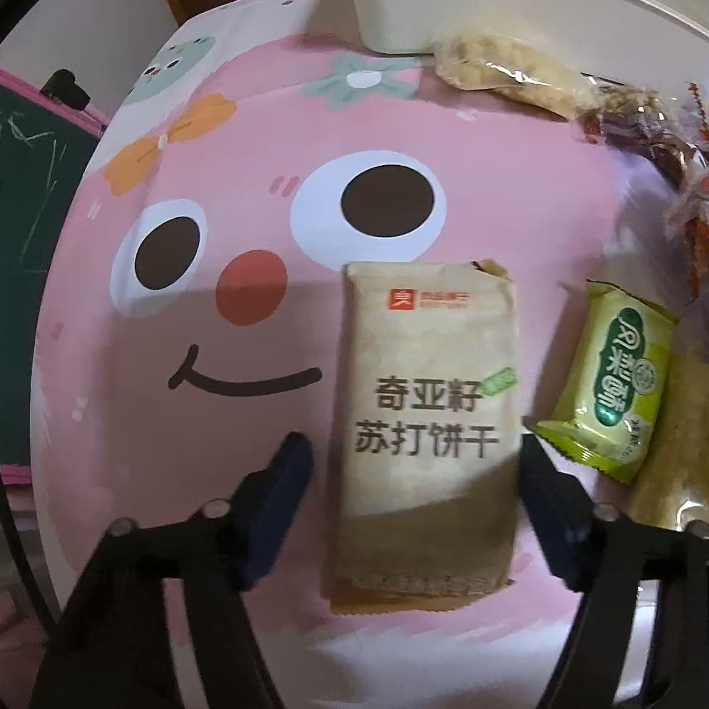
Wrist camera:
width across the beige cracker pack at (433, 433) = 5.6 cm
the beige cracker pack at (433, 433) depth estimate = 10.8 cm
